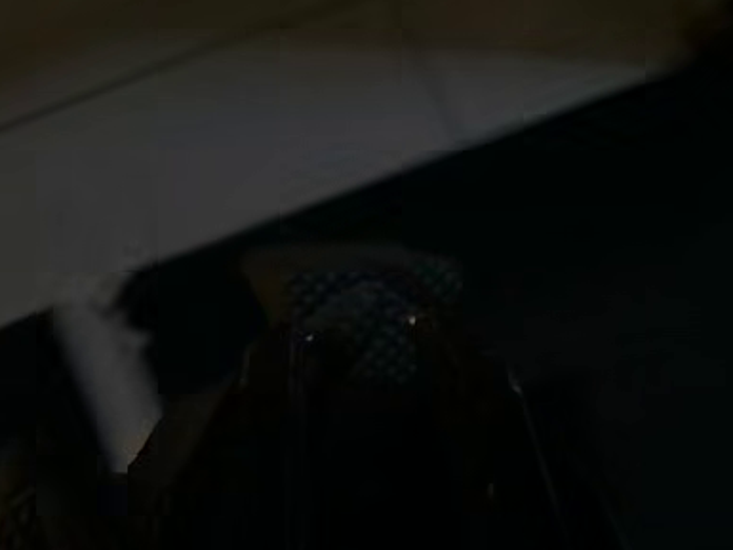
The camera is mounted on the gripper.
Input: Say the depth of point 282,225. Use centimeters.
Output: 73.1 cm.
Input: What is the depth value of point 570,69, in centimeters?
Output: 82.5 cm.
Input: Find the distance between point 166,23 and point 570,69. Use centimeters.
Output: 42.4 cm.
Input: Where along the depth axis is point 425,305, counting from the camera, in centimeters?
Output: 11.7 cm.
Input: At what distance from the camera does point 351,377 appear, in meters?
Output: 0.108 m.
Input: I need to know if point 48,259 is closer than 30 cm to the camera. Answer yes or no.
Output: No.
